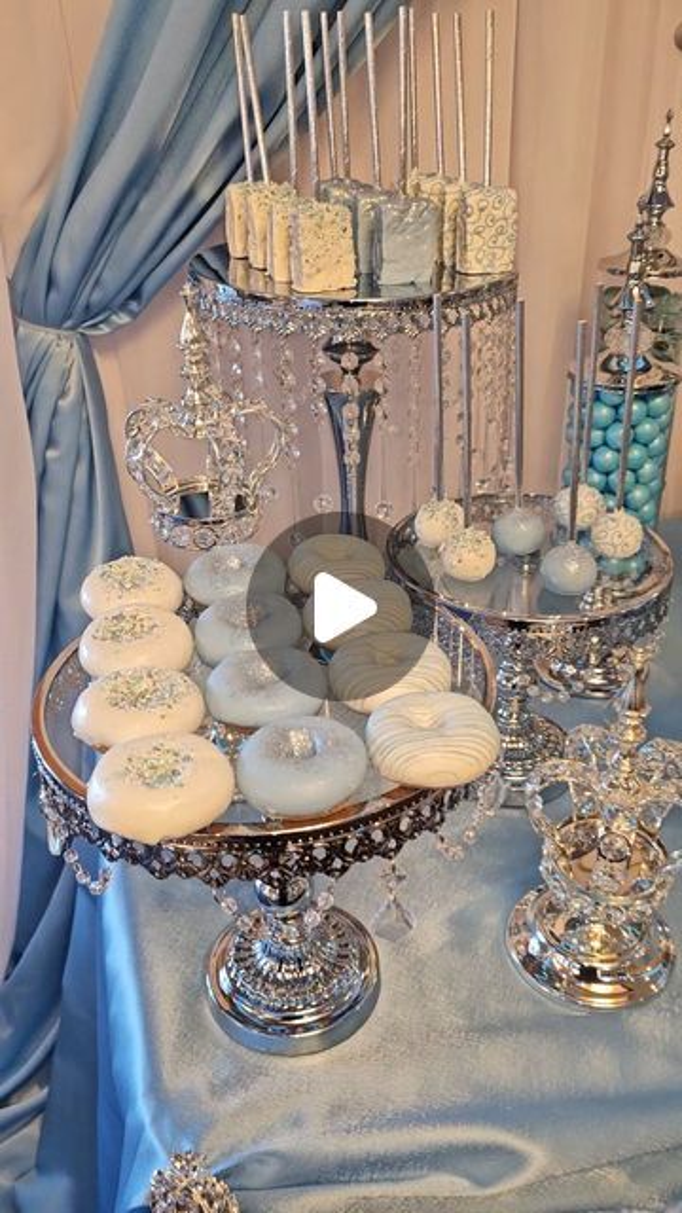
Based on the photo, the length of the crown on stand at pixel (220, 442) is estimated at 19 cm.
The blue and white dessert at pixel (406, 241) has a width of 5 cm.
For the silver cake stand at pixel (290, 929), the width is 28 cm.
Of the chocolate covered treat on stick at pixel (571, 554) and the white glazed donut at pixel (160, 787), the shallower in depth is the white glazed donut.
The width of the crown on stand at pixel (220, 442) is 12 cm.
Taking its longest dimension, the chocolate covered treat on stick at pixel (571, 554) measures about 18 cm.
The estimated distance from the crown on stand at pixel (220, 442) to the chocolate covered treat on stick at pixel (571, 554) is 27 cm.
